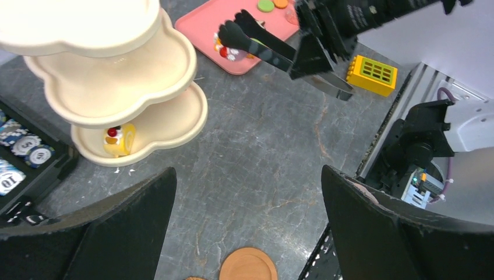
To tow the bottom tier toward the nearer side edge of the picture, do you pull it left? yes
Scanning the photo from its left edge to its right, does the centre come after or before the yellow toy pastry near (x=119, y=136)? after
